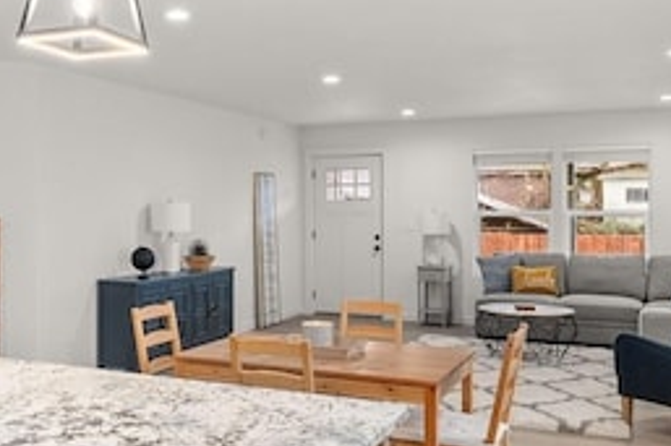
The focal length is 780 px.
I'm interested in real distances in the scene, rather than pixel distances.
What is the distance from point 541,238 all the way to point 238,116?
367 centimetres

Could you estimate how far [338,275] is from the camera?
9.89 meters

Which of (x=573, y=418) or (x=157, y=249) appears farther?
(x=157, y=249)

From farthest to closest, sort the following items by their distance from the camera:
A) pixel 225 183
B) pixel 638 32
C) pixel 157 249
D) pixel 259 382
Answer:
pixel 225 183, pixel 157 249, pixel 638 32, pixel 259 382

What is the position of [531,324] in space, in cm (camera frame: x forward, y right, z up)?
(734, 172, -92)

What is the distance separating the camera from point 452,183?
9.37 metres

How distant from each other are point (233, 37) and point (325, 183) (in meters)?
5.29

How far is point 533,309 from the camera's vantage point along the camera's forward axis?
22.9ft

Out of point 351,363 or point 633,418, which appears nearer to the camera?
point 351,363

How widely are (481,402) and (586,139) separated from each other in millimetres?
4441

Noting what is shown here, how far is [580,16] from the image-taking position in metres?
4.52

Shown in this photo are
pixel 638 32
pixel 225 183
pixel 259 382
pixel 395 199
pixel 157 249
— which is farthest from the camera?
pixel 395 199

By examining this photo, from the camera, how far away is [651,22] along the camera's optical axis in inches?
185

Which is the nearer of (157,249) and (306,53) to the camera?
(306,53)

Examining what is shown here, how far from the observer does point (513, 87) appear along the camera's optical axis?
6.96 meters

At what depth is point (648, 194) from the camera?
8.82m

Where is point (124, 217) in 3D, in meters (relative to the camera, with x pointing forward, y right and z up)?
(6.32, -1.76, 0.04)

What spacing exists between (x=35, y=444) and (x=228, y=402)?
508 mm

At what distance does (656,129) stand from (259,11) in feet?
19.4

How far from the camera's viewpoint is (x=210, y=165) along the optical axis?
304 inches

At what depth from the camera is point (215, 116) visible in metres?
7.86

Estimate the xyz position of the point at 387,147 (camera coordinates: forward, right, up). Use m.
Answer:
(9.63, 0.59, 0.92)

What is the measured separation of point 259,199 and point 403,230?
185cm
